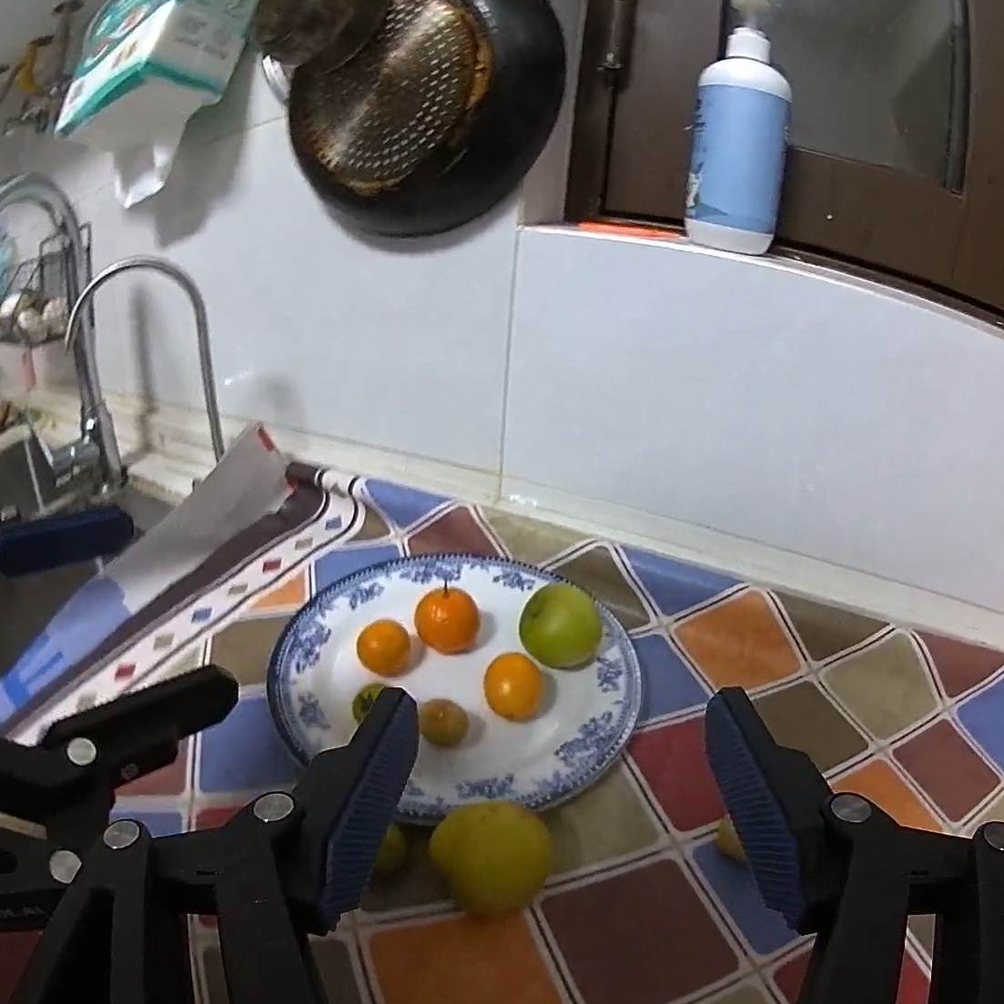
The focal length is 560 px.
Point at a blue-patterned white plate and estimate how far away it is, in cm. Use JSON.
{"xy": [607, 720], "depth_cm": 29.2}
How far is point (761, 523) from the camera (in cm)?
36.8
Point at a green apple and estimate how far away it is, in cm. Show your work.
Position in the image: (561, 623)
Edges: (523, 608), (600, 646)
Size in the image = √((600 − 523)² + (646 − 608)²) = 86 px
Real size ≈ 5.0 cm
Distance = focal length × real size / size in the image = 560 × 5.0 / 86 = 32.6 cm
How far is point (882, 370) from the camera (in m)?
0.291
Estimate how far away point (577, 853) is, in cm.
23.3
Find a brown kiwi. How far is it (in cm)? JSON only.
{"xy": [444, 723], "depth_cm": 26.9}
